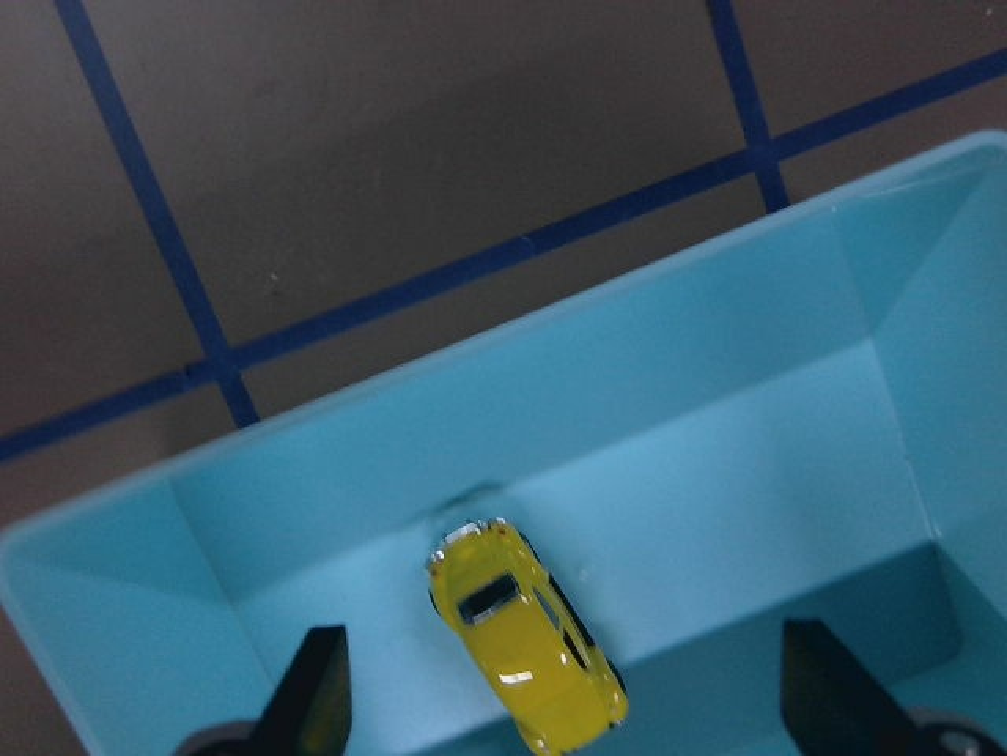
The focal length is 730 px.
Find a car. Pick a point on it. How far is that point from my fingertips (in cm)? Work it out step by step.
Where the fingertips would meet: at (562, 646), depth ≈ 16.0 cm
Car: at (494, 594), depth ≈ 28.3 cm
Forward = object depth - fingertip depth = 28.3 - 16.0 = 12.3 cm
Right of the fingertips ≈ -1.8 cm
Down from the fingertips ≈ 2.6 cm
Distance = sqrt(forward^2 + right^2 + down^2) = sqrt(12.3^2 + (-1.8)^2 + 2.6^2) = 12.7 cm
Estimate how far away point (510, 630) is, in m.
0.284
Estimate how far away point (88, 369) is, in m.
0.299
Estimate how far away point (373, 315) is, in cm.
30.0
